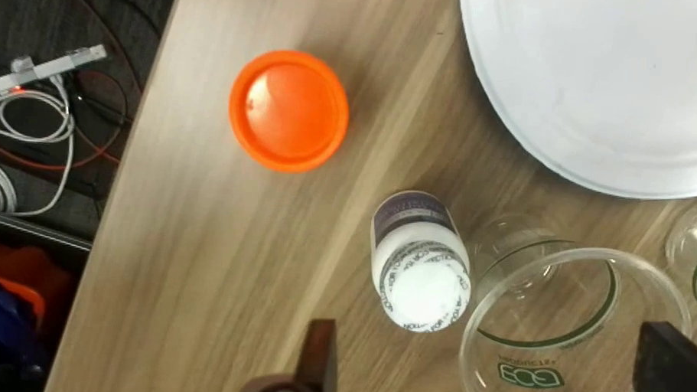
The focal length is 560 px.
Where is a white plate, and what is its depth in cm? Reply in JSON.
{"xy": [643, 97], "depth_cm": 29.4}
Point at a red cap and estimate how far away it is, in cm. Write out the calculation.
Pixel: (290, 109)
Endpoints: (289, 50), (289, 171)
Apparent size = 171 - 50 = 121 px
True size ~ 5.0 cm
Depth = focal length * true size / apparent size = 560 * 5.0 / 121 = 23.1 cm
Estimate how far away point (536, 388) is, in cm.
27.5
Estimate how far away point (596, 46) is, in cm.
28.3
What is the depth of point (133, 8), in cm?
124.5
